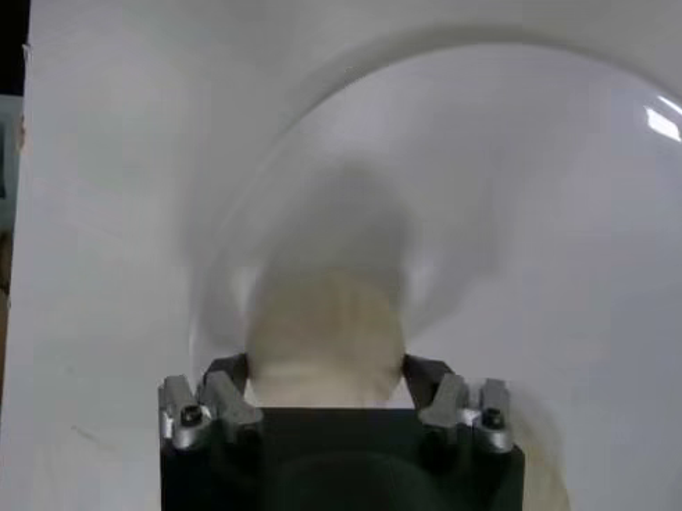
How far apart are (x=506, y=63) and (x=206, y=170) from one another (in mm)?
166

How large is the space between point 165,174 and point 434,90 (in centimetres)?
14.9

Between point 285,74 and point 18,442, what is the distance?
0.25 meters

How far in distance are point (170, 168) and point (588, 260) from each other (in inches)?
9.37

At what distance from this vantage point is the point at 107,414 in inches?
9.64

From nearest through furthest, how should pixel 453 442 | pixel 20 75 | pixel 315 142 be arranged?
1. pixel 453 442
2. pixel 315 142
3. pixel 20 75

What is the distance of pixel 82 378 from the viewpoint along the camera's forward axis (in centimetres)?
24.3

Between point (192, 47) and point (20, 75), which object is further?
point (20, 75)

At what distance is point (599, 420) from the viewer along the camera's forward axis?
268 mm

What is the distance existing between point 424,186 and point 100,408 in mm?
216

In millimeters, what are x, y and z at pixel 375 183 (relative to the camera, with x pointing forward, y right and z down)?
(248, 18, -38)

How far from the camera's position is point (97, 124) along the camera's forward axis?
0.24 meters

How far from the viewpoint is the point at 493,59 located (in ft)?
0.78

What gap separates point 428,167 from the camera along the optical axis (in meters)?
0.25

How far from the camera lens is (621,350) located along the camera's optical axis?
269 millimetres

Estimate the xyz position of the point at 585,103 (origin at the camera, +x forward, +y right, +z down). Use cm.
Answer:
(25.0, 12.7, -7.9)

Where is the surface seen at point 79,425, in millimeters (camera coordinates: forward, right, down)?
(243, -145, 95)

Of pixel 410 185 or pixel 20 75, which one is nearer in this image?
pixel 410 185

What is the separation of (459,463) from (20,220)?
0.25 metres

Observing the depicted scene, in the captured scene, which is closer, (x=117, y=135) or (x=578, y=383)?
(x=117, y=135)

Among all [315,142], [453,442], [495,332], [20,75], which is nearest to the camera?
[453,442]

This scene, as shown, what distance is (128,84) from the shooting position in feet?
0.81

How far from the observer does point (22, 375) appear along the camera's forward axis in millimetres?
239
